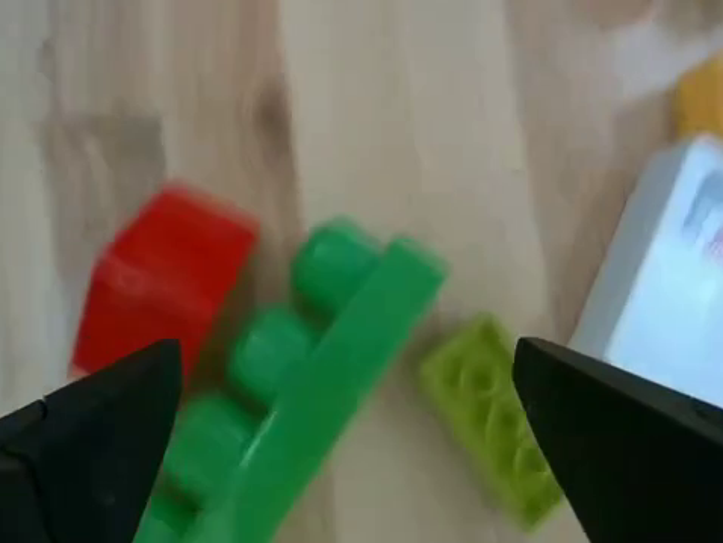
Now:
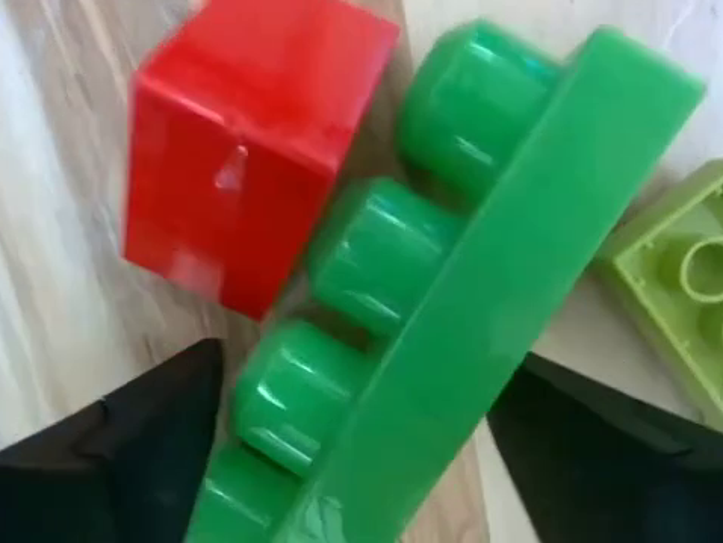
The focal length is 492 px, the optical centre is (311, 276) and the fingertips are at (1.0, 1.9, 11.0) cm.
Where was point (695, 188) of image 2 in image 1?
[468, 328]
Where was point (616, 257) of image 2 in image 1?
[421, 365]
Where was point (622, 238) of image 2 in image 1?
[428, 354]
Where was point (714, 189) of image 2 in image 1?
[475, 329]
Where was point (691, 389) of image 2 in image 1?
[475, 461]
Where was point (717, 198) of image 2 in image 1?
[478, 336]
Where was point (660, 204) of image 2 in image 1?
[452, 335]
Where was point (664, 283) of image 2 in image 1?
[450, 384]
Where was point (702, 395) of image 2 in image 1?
[481, 465]
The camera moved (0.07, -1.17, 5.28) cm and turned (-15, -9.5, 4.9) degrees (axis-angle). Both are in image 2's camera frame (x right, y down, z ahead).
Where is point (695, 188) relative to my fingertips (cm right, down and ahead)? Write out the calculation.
Match in image 1: (468, 328)
Lens distortion: small
Corrected for the turn = (468, 328) rotated by (15, 9.5, -4.9) degrees = (565, 179)
Disparity in x = 565 − 695 = -130 px
Pixels from centre = 565 − 311 = 254 px
Depth = (focal length × move right − pixels from centre × move ahead) ÷ disparity = (492 × 0.07 − 254 × 5.28) ÷ (-130) = (34.44 − 1341.12) ÷ (-130) = -1306.68 ÷ (-130) = 10.1 cm
Right of the camera = (x − centre x) × depth ÷ focal length = (695 − 311) × 10.1 ÷ 492 = 7.9 cm
Down from the camera = (y − centre y) × depth ÷ focal length = (188 − 276) × 10.1 ÷ 492 = -1.8 cm
From the fingertips = (right, down, depth) − fingertips = (7.9, -1.8, 10.1) − (1.0, 1.9, 11.0) = (6.9, -3.7, -0.9) cm
Would closing now pinch that exact spot? no
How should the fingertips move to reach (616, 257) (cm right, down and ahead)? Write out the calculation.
Match in image 1: (421, 365)
Lens distortion: small
Corrected for the turn = (421, 365) rotated by (15, 9.5, -4.9) degrees = (511, 223)
Disparity in x = 511 − 616 = -105 px
Pixels from centre = 511 − 311 = 200 px
Depth = (focal length × move right − pixels from centre × move ahead) ÷ disparity = (492 × 0.07 − 200 × 5.28) ÷ (-105) = (34.44 − 1056) ÷ (-105) = -1021.56 ÷ (-105) = 9.7 cm
Right of the camera = (x − centre x) × depth ÷ focal length = (616 − 311) × 9.7 ÷ 492 = 6.0 cm
Down from the camera = (y − centre y) × depth ÷ focal length = (257 − 276) × 9.7 ÷ 492 = -0.4 cm
From the fingertips = (right, down, depth) − fingertips = (6.0, -0.4, 9.7) − (1.0, 1.9, 11.0) = (5.0, -2.3, -1.3) cm
Would closing now pinch that exact spot? no
